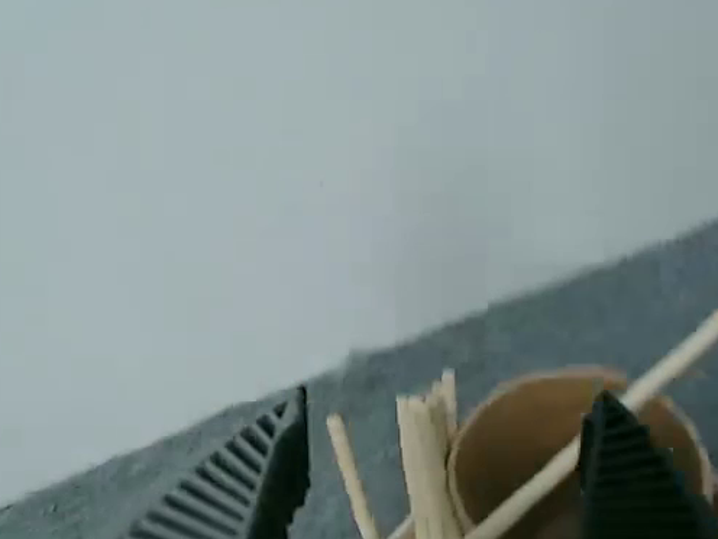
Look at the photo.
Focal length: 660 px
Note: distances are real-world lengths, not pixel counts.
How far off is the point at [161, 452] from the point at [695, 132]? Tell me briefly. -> roughly 0.430 m
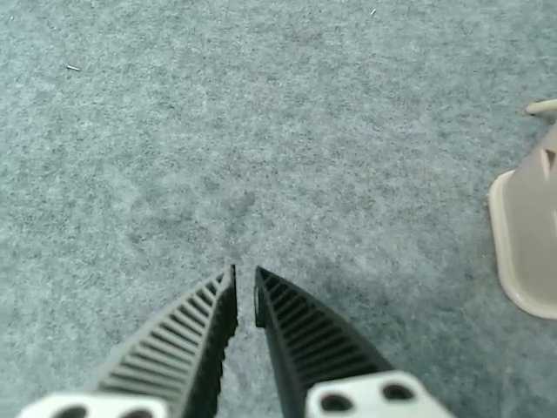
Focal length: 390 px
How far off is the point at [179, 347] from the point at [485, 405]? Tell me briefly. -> roughly 0.116 m
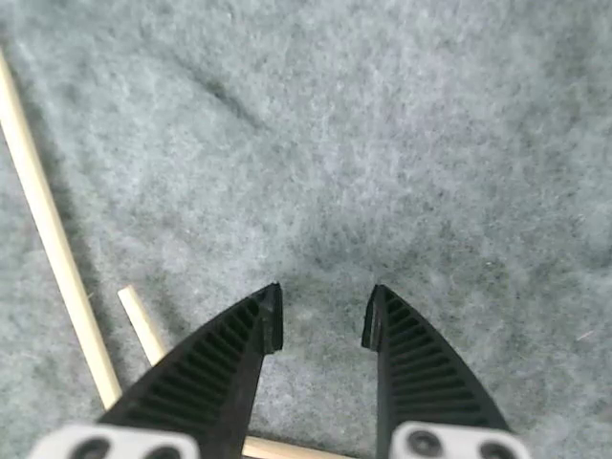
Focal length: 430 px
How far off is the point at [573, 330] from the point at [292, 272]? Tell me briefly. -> roughly 0.090 m
